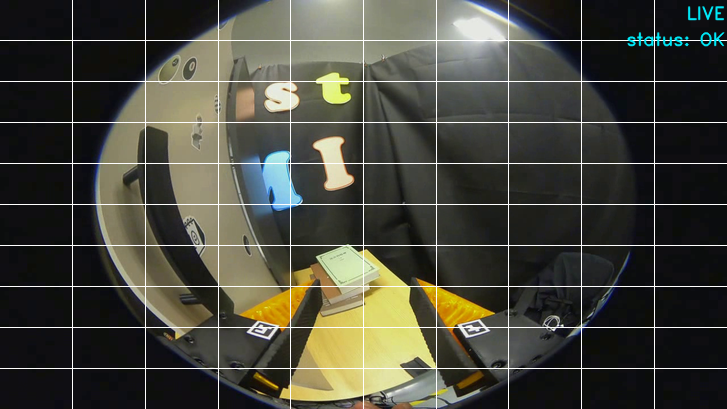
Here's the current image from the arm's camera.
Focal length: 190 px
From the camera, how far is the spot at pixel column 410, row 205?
867 millimetres.
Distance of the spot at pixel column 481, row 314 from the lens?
74 millimetres.
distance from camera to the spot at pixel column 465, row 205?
686 millimetres.
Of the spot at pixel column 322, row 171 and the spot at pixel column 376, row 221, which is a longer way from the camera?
The spot at pixel column 376, row 221.
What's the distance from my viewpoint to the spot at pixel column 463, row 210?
697 millimetres.
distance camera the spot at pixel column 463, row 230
711 millimetres.
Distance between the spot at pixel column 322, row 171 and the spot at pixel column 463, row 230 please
737 millimetres.
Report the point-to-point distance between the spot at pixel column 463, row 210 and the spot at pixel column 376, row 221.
475 millimetres.
